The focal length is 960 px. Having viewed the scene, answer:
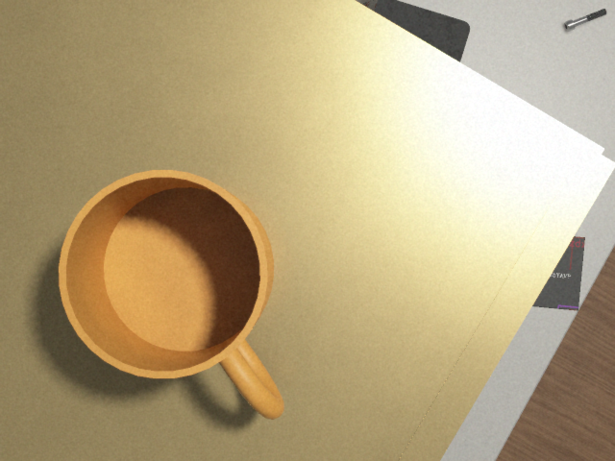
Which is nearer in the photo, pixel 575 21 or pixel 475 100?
pixel 475 100

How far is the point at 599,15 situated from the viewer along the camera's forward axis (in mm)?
1124

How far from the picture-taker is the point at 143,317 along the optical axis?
1.538 ft

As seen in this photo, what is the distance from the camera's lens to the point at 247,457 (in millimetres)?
472

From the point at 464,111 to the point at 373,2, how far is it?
576 mm

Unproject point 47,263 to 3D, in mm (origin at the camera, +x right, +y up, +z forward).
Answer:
(-127, -16, 473)

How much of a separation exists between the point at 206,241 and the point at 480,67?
0.735 metres

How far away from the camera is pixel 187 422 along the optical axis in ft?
1.549

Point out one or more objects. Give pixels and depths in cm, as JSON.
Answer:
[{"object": "mug", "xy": [171, 280], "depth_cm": 46.9}]

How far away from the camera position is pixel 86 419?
0.472 meters

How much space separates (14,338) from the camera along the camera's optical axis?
0.473 metres

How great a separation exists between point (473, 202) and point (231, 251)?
12.1 centimetres

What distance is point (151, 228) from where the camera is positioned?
1.540ft

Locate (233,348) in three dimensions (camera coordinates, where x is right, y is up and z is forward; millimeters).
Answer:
(-31, -48, 395)

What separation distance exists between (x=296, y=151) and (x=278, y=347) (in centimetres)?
9.7

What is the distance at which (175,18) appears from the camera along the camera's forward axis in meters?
0.475

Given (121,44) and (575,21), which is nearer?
(121,44)

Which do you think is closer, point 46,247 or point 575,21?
point 46,247
